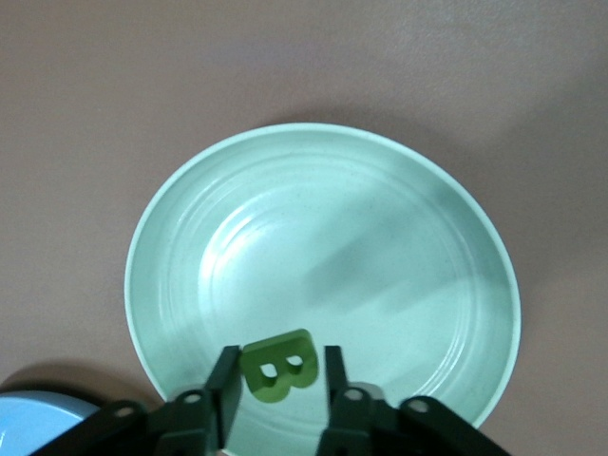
estimated depth of the surface at (422, 131) ... 19cm
the surface at (73, 123) depth ... 21cm
camera range to the surface at (522, 323) ... 20cm
the surface at (73, 123) to the surface at (522, 323) dist ... 28cm
camera range to the surface at (165, 305) ... 21cm
Euclidean the surface at (165, 305)–the surface at (394, 377) ... 14cm
the surface at (492, 129) z-depth ... 18cm
